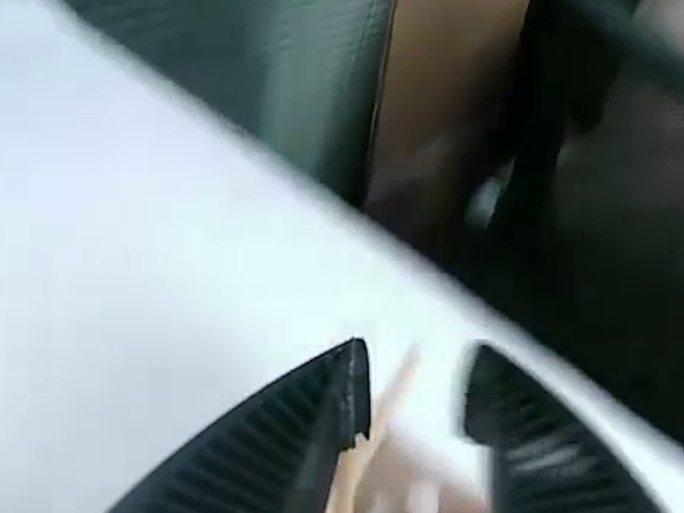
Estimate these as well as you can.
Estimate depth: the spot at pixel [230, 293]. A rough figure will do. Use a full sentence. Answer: The range from the camera to the spot at pixel [230, 293] is 435 mm.
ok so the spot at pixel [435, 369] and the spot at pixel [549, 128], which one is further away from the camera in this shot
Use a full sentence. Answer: Depth comparison of the spot at pixel [435, 369] and the spot at pixel [549, 128]: the farther is the spot at pixel [549, 128].
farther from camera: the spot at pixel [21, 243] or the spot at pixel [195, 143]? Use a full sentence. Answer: For the spot at pixel [21, 243] versus the spot at pixel [195, 143], the deeper object is the spot at pixel [195, 143].
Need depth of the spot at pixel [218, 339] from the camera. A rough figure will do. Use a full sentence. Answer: The spot at pixel [218, 339] lies at roughly 409 mm from the camera.
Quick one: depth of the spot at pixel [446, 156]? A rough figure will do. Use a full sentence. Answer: From the lens, the spot at pixel [446, 156] is about 1417 mm away.
